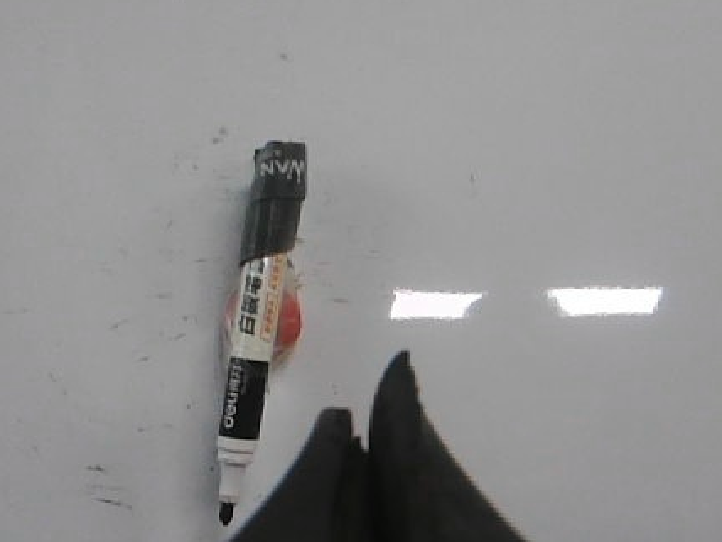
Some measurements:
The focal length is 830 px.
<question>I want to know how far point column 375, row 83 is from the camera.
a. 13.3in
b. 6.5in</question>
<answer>a.</answer>
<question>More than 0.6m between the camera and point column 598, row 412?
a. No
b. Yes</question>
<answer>a.</answer>
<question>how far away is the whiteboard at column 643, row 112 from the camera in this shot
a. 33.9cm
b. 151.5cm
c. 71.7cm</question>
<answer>a.</answer>
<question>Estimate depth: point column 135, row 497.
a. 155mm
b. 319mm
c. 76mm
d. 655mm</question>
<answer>b.</answer>
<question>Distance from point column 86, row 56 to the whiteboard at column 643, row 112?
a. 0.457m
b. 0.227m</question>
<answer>b.</answer>
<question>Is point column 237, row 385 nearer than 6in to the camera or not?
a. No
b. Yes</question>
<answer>a.</answer>
